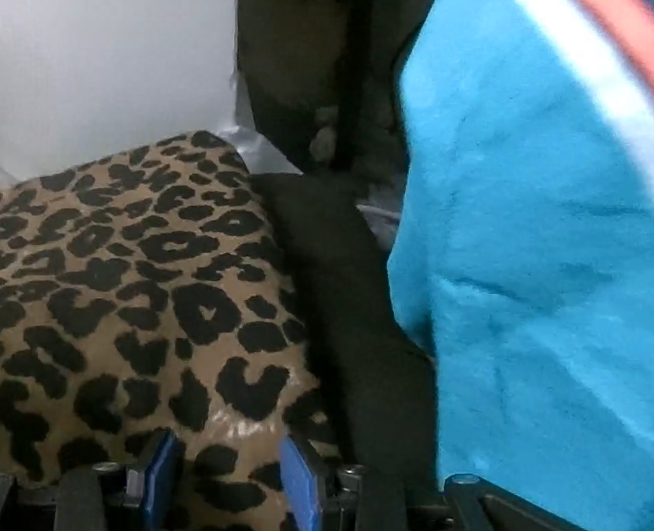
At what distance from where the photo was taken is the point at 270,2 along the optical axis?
20.74 inches

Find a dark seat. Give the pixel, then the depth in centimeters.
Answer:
[350,287], 26.5 centimeters

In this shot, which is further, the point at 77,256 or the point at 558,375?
the point at 77,256

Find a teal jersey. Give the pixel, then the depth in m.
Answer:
(548, 272), 0.080 m

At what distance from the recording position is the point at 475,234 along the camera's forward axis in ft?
0.303

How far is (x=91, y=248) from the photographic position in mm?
211

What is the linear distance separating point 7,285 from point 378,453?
16.9 cm

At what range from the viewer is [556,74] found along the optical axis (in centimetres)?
7.2

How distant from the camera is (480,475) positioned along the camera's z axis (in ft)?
0.342

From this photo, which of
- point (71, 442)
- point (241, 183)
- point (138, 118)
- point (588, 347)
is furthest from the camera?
point (138, 118)

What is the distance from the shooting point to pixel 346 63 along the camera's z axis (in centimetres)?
49.0

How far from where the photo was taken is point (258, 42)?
54.4 centimetres

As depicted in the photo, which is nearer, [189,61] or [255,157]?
[189,61]

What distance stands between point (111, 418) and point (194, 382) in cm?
3.1

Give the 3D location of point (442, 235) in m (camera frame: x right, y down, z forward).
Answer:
(0.023, -0.006, 0.100)

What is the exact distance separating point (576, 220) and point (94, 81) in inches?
12.60

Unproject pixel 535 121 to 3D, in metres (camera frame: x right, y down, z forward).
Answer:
(0.035, -0.024, 0.077)

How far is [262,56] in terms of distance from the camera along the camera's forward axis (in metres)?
0.548

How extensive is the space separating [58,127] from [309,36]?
1.010 feet
